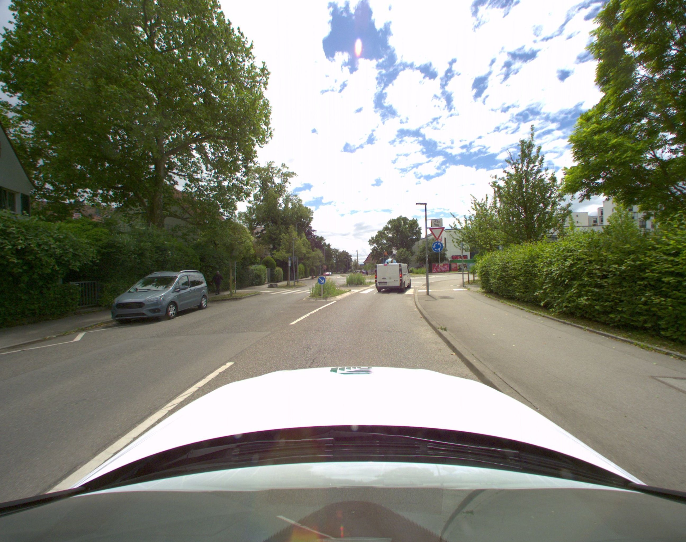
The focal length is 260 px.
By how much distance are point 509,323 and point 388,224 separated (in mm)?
73885

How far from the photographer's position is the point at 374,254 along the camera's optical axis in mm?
76312

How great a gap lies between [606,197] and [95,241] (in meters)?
17.5

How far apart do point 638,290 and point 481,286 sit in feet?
31.8

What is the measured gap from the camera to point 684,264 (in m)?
4.01

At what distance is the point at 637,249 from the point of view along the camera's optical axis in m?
4.90

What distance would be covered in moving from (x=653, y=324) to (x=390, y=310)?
6.41m

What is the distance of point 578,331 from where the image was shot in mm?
5353

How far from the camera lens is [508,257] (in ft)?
32.2

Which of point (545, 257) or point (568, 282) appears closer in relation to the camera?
point (568, 282)

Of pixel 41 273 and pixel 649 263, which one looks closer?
pixel 649 263

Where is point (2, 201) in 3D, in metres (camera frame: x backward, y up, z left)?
(-14.25, 3.71, 19.16)

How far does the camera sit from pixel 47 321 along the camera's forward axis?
341 inches

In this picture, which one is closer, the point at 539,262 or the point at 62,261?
the point at 539,262

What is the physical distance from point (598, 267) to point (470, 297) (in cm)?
643

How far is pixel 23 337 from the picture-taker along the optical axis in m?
7.04

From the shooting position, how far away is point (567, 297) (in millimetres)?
6508

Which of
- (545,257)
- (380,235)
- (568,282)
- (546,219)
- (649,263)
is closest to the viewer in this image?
(649,263)

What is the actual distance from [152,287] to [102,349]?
18.6ft

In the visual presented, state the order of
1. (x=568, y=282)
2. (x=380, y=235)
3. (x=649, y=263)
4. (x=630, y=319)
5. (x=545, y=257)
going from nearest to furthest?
(x=649, y=263), (x=630, y=319), (x=568, y=282), (x=545, y=257), (x=380, y=235)

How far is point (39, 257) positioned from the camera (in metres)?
7.82

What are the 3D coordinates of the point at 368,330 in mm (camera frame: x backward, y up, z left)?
(-6516, -1527, -531)

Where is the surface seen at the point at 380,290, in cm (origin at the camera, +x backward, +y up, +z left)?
(-1768, -144, -223)
